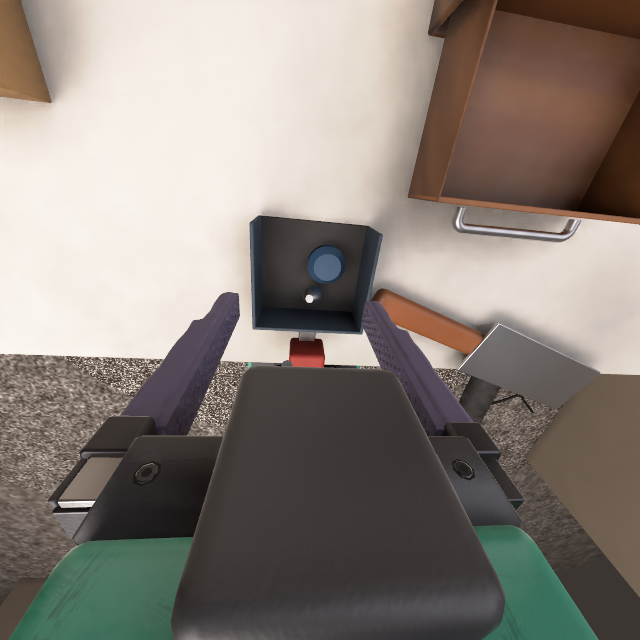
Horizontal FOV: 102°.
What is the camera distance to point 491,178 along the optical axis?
0.715 ft

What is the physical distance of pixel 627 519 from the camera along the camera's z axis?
1.170 meters

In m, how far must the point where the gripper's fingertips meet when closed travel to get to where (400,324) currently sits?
0.138

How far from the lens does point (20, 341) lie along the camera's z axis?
10.37 inches

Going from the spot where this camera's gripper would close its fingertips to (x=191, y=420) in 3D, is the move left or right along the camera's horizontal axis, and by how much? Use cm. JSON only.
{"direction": "left", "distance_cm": 3.5}

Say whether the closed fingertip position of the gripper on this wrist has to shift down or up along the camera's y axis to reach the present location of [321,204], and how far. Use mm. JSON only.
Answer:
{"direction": "up", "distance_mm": 93}

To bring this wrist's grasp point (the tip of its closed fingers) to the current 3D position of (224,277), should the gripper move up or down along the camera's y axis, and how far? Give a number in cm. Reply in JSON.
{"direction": "up", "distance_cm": 3.4}

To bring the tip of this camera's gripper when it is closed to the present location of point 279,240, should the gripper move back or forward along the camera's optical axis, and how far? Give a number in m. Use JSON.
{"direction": "forward", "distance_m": 0.063}

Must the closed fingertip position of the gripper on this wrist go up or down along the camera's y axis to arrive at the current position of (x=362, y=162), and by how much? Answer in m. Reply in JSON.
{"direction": "up", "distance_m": 0.122}

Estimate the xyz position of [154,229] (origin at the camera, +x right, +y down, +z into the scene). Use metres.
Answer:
(-0.144, -0.079, 0.222)

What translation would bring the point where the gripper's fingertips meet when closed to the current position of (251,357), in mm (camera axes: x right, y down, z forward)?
(-68, 51, 126)

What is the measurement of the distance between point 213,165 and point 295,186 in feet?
0.217

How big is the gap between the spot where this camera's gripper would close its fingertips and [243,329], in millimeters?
130

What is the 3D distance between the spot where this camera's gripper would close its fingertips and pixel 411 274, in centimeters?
14.4

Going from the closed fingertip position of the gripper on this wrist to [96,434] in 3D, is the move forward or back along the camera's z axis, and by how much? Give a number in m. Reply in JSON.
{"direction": "back", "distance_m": 0.103}

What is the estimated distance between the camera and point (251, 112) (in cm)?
18.9

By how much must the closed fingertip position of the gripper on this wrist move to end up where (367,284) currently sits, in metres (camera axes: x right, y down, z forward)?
(0.052, -0.023, 0.051)

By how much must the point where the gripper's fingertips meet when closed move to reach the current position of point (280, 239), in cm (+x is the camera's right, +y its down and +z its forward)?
(-2.5, -6.5, 6.3)

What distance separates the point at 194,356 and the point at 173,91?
0.660 feet

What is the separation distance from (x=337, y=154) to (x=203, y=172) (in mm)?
109
